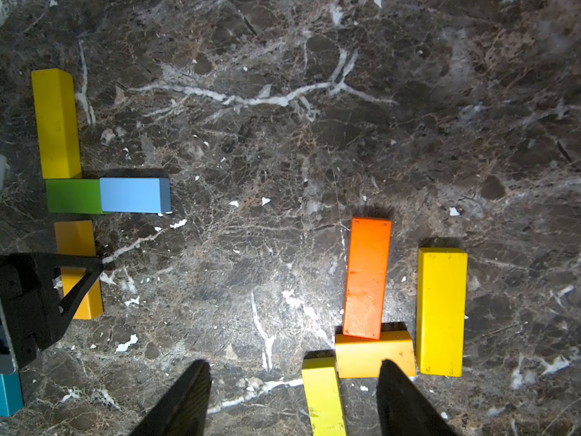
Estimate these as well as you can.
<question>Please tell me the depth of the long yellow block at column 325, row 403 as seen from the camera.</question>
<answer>216 millimeters</answer>
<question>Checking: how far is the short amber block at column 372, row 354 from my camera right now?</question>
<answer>204 millimeters</answer>
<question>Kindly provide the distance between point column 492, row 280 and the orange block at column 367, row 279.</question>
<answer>96 millimeters</answer>
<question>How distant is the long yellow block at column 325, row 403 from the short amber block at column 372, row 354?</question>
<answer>59 millimeters</answer>
